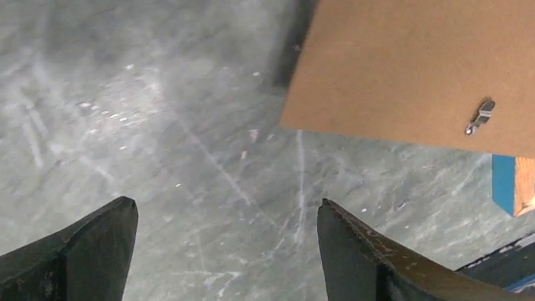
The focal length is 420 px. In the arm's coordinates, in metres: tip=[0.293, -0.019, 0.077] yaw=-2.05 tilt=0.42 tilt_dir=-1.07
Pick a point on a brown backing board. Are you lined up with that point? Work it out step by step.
Brown backing board: at (476, 10)
Where the gripper would land: (196, 120)
Offset right in the picture ≈ 0.126 m
Offset up in the picture ≈ 0.053 m
Picture right, in the arm's axes = (cos(yaw), sin(yaw)) = (cos(-2.05), sin(-2.05)) = (-0.461, -0.887)
Picture up, in the arm's axes = (-sin(yaw), cos(yaw)) = (0.887, -0.461)
Move = offset right · picture right + offset up · picture up = 0.126 · (-0.461, -0.887) + 0.053 · (0.887, -0.461) = (-0.011, -0.136) m
Target = tip + move = (0.293, -0.019) + (-0.011, -0.136) = (0.282, -0.155) m
Length of the move = √((-0.011)² + (-0.136)²) = 0.136 m
Lined up (within 0.02 m)? 0.136 ≥ 0.02, so no
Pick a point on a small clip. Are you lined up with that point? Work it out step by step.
Small clip: at (484, 110)
Where the gripper would land: (196, 120)
Offset right in the picture ≈ 0.149 m
Offset up in the picture ≈ 0.001 m
Picture right, in the arm's axes = (cos(yaw), sin(yaw)) = (cos(-2.05), sin(-2.05)) = (-0.461, -0.887)
Picture up, in the arm's axes = (-sin(yaw), cos(yaw)) = (0.887, -0.461)
Move = offset right · picture right + offset up · picture up = 0.149 · (-0.461, -0.887) + 0.001 · (0.887, -0.461) = (-0.068, -0.133) m
Target = tip + move = (0.293, -0.019) + (-0.068, -0.133) = (0.225, -0.152) m
Length of the move = √((-0.068)² + (-0.133)²) = 0.149 m
Lined up (within 0.02 m)? 0.149 ≥ 0.02, so no
